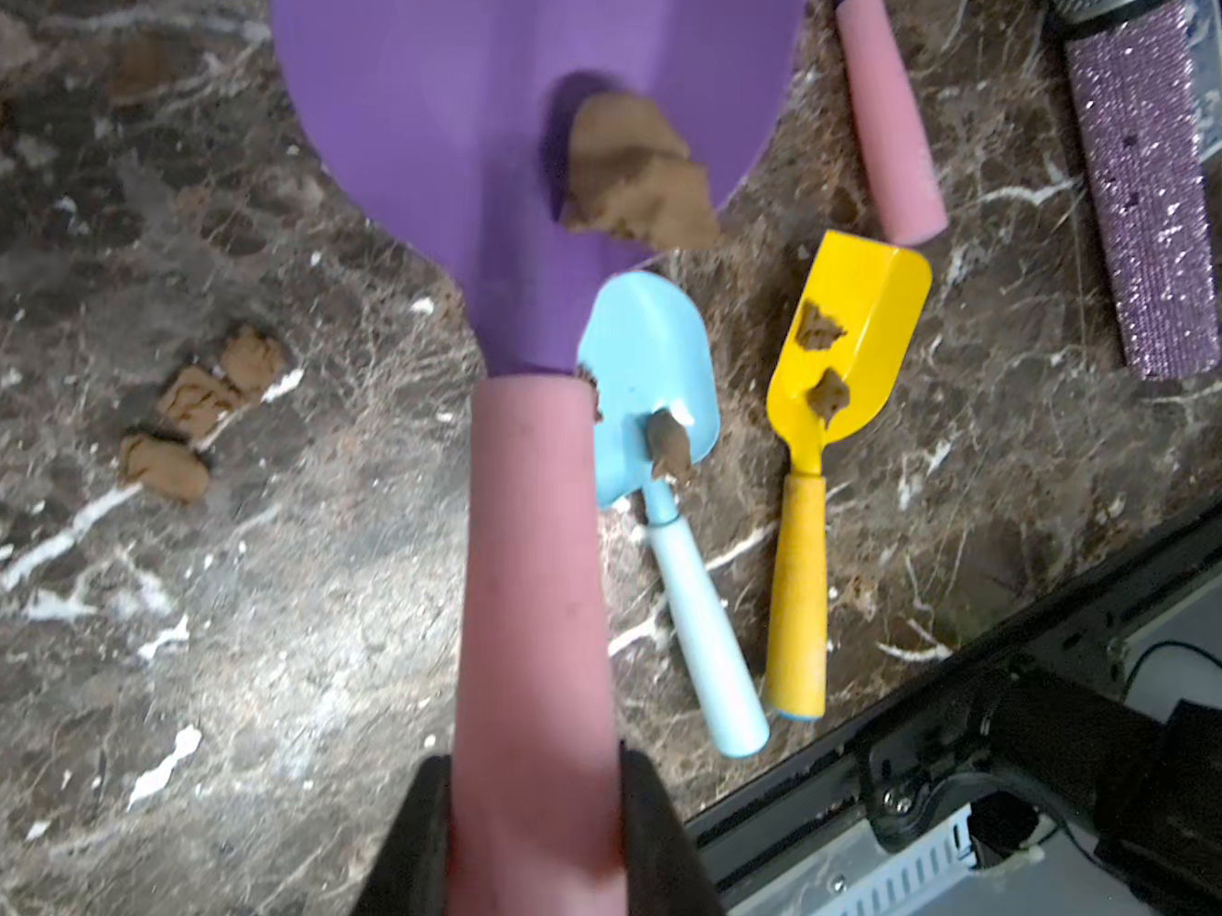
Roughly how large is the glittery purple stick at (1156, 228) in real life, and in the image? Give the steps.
Real size ~ 17.6 cm
Edge pixels: (1122, 24), (1182, 376)
Apparent size = sqrt((1182 - 1122)**2 + (376 - 24)**2) = 357 px
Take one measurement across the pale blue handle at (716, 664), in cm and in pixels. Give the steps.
Real size ~ 10.2 cm
Edge pixels: (667, 522), (748, 755)
Apparent size = sqrt((748 - 667)**2 + (755 - 522)**2) = 247 px
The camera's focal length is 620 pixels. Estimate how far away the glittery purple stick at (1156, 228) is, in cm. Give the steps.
Depth = focal length * real size / apparent size = 620 * 17.6 / 357 = 30.6 cm
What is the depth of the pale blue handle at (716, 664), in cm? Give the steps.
Depth = focal length * real size / apparent size = 620 * 10.2 / 247 = 25.6 cm
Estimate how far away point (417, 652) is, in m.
0.25
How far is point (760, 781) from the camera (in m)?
0.31
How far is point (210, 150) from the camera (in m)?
0.20
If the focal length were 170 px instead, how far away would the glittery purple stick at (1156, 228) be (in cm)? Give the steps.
Depth = focal length * real size / apparent size = 170 * 17.6 / 357 = 8.4 cm
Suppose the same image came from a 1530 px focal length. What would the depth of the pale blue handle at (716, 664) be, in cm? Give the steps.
Depth = focal length * real size / apparent size = 1530 * 10.2 / 247 = 63.2 cm
